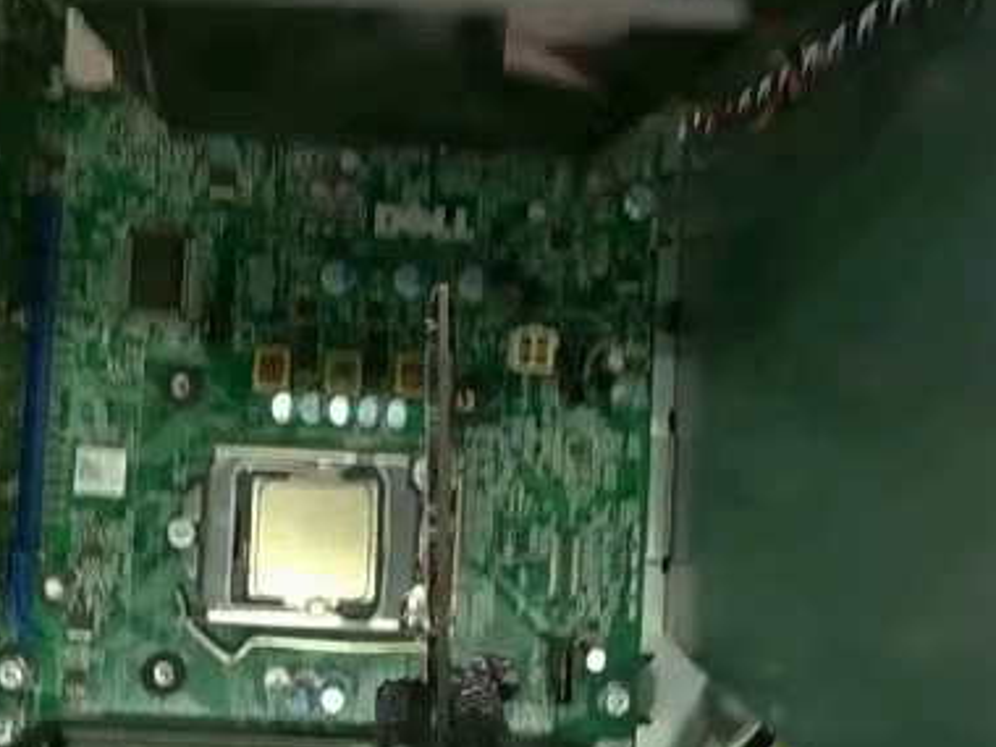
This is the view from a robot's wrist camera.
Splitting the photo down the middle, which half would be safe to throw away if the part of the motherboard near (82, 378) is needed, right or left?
Right.
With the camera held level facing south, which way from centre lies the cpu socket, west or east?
East.
